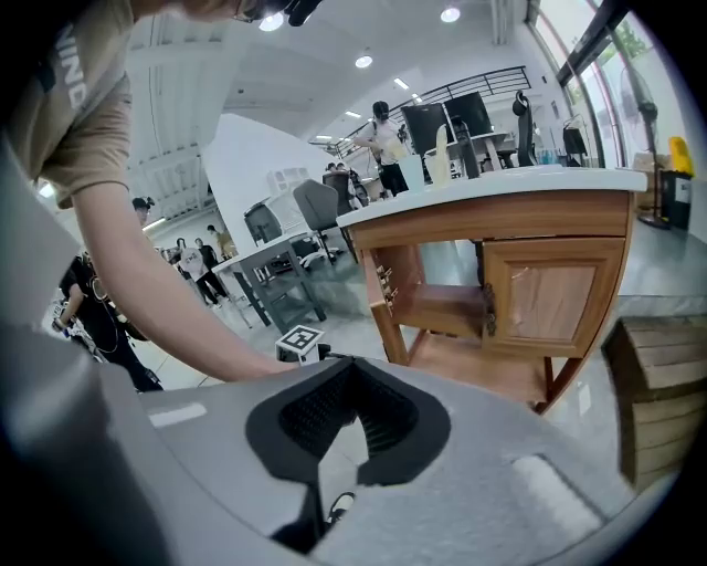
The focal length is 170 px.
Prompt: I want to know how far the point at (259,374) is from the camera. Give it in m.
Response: 0.21 m

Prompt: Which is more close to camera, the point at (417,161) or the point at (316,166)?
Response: the point at (417,161)

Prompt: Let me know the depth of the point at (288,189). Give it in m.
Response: 1.40 m

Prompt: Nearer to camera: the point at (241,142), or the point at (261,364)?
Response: the point at (261,364)

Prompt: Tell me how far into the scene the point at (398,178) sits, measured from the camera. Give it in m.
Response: 1.85 m

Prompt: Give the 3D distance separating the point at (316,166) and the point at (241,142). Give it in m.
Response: 1.90 m

